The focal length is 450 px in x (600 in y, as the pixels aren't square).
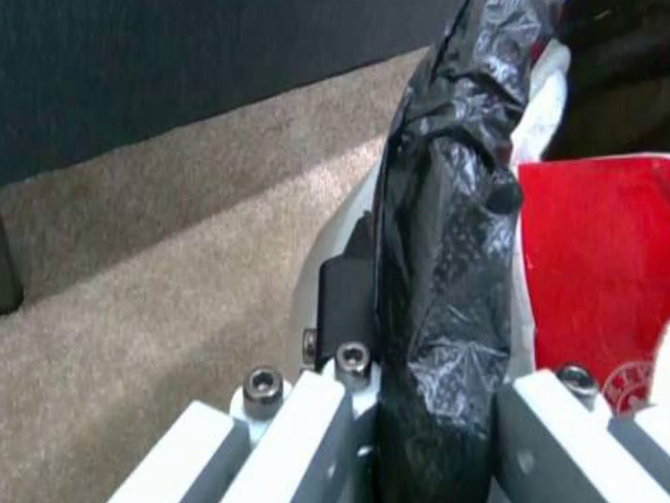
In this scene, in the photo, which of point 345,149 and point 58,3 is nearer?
point 58,3

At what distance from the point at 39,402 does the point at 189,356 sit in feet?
0.426

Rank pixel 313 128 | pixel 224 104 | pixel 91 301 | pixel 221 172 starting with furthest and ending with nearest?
pixel 313 128 > pixel 221 172 > pixel 91 301 > pixel 224 104

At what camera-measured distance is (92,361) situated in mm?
413

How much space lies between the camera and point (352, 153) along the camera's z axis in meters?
0.657

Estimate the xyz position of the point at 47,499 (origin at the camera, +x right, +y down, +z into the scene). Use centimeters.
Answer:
(-23.6, 15.3, 36.6)

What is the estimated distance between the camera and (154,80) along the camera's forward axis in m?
0.261

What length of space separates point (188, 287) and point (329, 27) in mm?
259

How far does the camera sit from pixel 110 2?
213mm

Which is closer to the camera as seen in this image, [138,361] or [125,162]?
[138,361]

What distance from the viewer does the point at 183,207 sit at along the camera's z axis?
50.2cm

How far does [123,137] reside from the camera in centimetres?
27.3

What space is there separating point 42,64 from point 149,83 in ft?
0.191

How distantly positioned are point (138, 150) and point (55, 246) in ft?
0.385

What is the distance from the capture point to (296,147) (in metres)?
0.607

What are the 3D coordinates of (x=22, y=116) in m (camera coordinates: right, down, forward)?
(-0.155, -0.050, 0.221)

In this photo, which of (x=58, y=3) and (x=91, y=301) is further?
(x=91, y=301)

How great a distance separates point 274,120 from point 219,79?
312mm

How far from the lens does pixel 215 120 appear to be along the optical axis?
55.8 centimetres

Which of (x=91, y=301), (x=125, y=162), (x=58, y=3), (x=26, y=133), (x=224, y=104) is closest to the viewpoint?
(x=58, y=3)

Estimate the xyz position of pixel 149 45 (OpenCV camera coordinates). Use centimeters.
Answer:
(-10.1, -8.4, 24.3)

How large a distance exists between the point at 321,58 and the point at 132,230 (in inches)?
9.82

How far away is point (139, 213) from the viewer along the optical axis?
476mm
